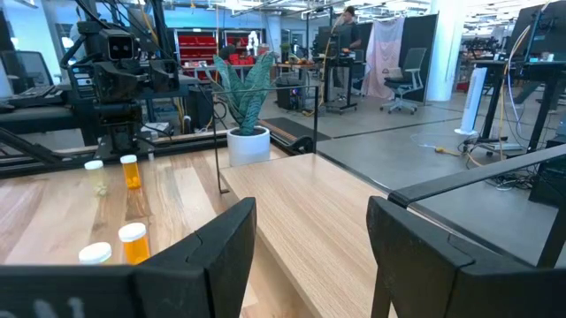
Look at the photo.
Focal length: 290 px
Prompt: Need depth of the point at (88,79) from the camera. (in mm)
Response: Close to 477 mm.

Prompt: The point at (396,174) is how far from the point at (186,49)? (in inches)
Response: I get 117.0 in.

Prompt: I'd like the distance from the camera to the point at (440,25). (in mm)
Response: Close to 4175 mm.

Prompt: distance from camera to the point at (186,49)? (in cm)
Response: Around 364.2 cm.

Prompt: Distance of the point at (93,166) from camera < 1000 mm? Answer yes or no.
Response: Yes.

